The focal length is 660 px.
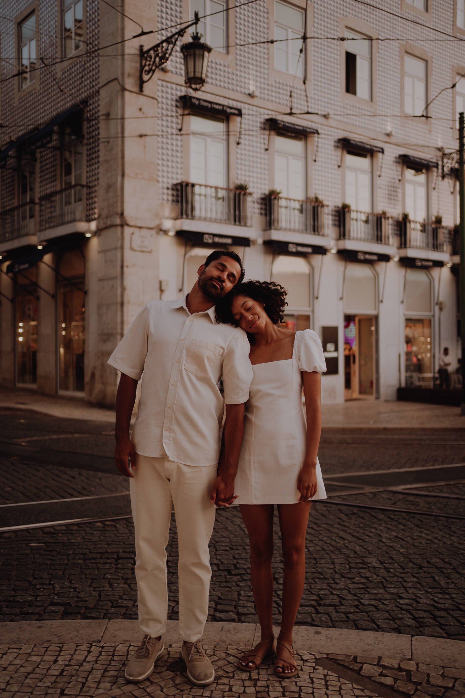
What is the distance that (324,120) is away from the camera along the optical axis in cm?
1956

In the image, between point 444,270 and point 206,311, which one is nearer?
point 206,311

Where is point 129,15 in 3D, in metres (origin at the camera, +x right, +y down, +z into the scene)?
(-2.48, -7.99, 15.83)

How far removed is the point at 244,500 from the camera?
10.0 feet

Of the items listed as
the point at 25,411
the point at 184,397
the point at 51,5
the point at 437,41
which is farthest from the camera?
the point at 437,41

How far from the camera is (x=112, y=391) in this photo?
1644 cm

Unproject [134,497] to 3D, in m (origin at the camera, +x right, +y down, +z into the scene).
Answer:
(-0.46, 0.69, 3.08)

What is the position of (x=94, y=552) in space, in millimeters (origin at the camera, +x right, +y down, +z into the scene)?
(-1031, 1514, 4910)

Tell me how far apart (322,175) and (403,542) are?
15869 mm

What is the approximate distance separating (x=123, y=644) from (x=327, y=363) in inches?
643

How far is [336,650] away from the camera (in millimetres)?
3199

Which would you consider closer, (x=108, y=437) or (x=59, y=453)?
(x=59, y=453)

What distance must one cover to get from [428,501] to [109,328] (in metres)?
11.3

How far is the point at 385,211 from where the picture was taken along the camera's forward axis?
2069cm

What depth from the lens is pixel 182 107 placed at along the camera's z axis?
16844 mm

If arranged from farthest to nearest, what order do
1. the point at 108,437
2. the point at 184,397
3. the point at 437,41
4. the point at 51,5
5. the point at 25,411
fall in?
the point at 437,41
the point at 51,5
the point at 25,411
the point at 108,437
the point at 184,397

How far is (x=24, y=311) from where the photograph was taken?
21094 mm

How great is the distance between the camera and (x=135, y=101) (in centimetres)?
1600

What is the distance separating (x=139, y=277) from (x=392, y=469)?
30.9 feet

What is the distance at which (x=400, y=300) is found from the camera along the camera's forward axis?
21562 millimetres

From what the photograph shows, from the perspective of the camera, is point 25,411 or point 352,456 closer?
point 352,456

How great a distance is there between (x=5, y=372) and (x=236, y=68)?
1215 cm

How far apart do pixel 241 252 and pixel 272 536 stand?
1521 cm
